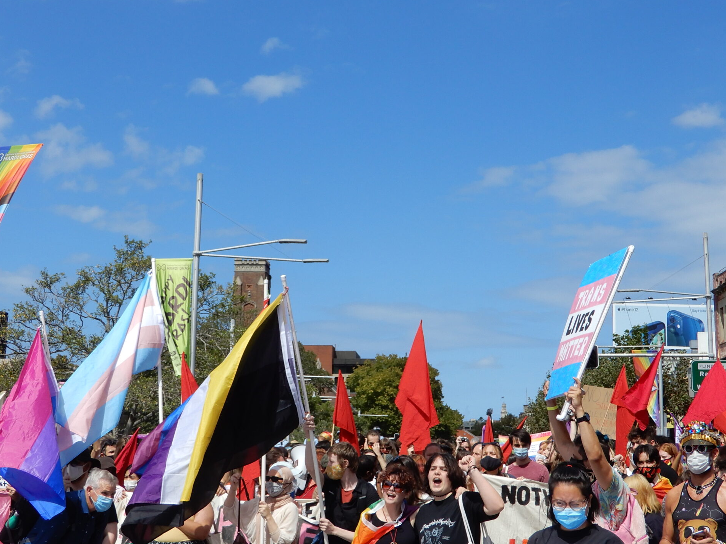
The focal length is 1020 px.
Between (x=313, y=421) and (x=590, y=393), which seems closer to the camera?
(x=313, y=421)

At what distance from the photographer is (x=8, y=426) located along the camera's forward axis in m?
8.04

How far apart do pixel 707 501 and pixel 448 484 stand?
1.67 meters

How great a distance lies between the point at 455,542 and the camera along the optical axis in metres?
6.62

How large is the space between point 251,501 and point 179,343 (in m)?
10.4

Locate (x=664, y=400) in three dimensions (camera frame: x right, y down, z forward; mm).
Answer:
(15553, 6622, 52324)

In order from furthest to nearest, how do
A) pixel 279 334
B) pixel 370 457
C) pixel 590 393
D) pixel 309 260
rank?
pixel 309 260 → pixel 590 393 → pixel 370 457 → pixel 279 334

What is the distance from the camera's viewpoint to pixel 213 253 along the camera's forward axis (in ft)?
81.2

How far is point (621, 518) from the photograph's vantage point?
6.55 m

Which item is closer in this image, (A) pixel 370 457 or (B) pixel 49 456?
(B) pixel 49 456

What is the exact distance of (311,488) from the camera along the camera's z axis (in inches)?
414

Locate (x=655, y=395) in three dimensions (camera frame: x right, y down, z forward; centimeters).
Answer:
(908, 383, 3146)

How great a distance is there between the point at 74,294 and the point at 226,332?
535 centimetres

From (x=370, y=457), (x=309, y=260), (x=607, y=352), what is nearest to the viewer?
(x=370, y=457)

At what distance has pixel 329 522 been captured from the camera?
8609 mm

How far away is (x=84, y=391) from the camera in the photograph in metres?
10.8

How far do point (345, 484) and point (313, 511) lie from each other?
41 cm

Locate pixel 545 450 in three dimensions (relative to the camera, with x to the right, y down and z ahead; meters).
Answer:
(2.37, 2.32, 13.18)

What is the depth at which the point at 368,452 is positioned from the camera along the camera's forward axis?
40.6 ft

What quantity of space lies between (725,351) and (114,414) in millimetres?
61107

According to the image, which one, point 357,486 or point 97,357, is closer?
point 357,486

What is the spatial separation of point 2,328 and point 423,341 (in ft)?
76.9

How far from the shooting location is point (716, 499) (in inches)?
255
